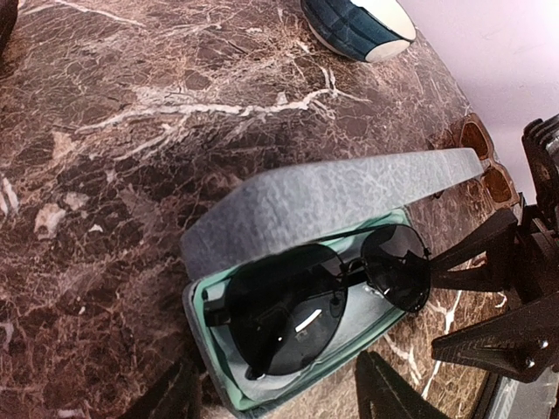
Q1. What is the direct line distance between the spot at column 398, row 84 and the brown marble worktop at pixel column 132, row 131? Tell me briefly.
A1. Estimated: 28.6 cm.

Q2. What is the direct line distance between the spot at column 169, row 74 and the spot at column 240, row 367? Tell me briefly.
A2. Estimated: 15.8 cm.

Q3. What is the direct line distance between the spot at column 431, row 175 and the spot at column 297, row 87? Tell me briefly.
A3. Estimated: 13.7 cm.

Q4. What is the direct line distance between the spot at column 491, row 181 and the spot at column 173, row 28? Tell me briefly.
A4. Estimated: 41.7 cm.

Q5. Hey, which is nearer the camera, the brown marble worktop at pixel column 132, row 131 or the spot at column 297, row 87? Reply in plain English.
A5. Looks like the brown marble worktop at pixel column 132, row 131.

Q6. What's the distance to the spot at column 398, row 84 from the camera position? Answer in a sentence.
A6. It's 29.7 cm away.

